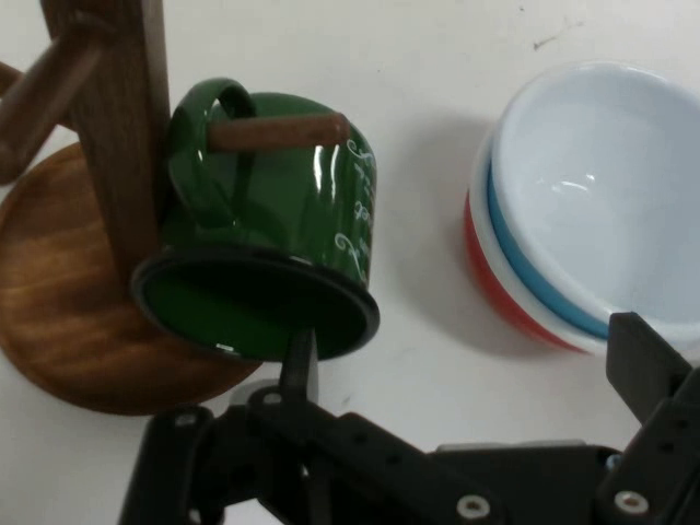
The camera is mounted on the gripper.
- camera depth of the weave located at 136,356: not in view
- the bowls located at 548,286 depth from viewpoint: 290 millimetres
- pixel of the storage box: not found
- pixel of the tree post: 116,120
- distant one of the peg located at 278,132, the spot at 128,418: the spot at 128,418
